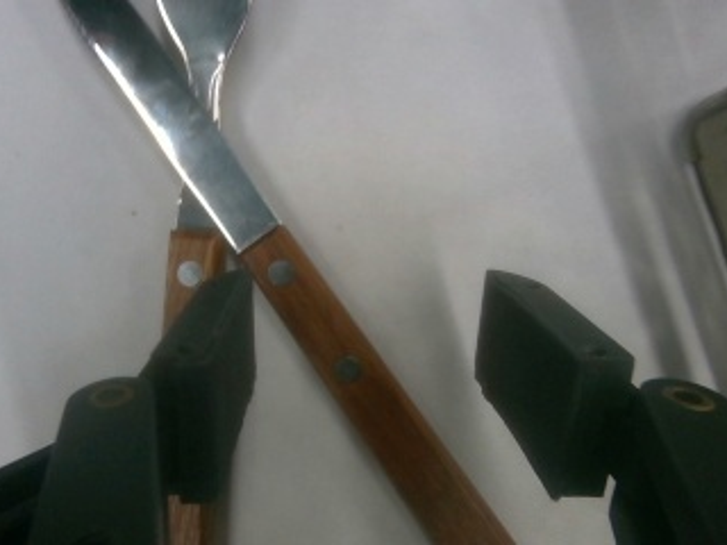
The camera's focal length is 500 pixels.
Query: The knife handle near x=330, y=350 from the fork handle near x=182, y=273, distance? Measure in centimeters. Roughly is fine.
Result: 4 centimeters.
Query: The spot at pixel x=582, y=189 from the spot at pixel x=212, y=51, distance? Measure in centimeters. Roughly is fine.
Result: 10 centimeters.
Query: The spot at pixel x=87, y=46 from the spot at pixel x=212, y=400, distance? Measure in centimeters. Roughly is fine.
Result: 11 centimeters.
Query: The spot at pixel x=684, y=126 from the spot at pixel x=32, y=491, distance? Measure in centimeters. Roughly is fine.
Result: 16 centimeters.
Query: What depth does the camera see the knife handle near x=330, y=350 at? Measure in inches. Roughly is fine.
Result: 5 inches.
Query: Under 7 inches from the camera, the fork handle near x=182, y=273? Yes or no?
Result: Yes.
